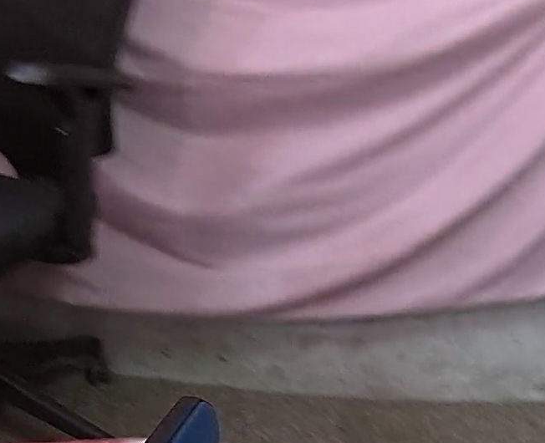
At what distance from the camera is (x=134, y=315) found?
1137 mm

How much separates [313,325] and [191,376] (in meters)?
0.323

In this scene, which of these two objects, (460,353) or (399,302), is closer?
(399,302)

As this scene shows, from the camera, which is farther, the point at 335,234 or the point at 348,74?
the point at 335,234

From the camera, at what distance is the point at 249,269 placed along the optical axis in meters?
1.027

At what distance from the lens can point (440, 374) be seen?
117.6 centimetres

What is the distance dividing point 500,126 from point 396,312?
44.8 centimetres

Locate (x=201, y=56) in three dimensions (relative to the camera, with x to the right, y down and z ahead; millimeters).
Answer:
(-145, -300, 916)

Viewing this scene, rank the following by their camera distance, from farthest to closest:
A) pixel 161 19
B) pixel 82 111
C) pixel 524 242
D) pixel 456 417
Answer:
pixel 456 417, pixel 524 242, pixel 161 19, pixel 82 111

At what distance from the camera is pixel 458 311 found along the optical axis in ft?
3.692

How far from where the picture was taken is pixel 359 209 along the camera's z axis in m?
0.996

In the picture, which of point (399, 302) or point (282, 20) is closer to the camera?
point (282, 20)

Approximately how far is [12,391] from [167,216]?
0.445 meters

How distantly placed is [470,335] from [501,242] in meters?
0.277

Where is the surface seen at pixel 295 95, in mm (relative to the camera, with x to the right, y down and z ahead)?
(35, -231, 933)

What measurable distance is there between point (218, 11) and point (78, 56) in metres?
0.287

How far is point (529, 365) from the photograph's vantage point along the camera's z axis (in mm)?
1170

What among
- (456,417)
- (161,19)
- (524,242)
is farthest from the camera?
(456,417)

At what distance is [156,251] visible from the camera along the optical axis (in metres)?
1.019

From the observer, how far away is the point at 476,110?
95.3cm

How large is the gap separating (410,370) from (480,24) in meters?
0.807

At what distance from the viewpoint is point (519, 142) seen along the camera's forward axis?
36.86 inches

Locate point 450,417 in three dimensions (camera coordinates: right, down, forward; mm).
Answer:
(417, 482, 1135)
